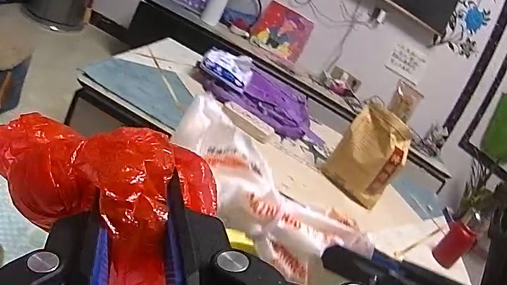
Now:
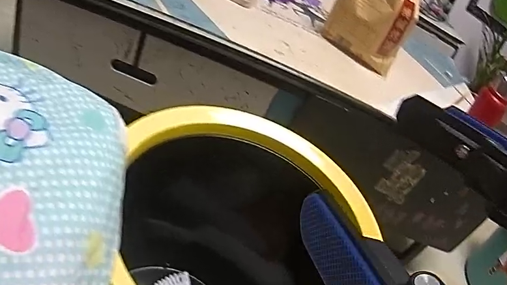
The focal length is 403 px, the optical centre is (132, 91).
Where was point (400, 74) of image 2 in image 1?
[383, 209]
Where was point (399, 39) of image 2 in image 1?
[387, 179]
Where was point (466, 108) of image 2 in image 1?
[436, 239]
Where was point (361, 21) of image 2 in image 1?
[356, 163]
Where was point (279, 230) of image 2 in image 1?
out of view
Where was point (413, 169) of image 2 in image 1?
out of view
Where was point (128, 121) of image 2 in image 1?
hidden
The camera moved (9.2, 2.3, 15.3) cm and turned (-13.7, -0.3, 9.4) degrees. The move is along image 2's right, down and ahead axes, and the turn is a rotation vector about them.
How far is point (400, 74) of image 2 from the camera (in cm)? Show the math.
In image 1: (383, 209)
Lens distortion: too large to triangulate
Depth by eye: about 83.3 cm
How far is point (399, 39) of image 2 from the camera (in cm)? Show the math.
In image 1: (387, 179)
Lens distortion: too large to triangulate
Depth by eye: about 73.3 cm
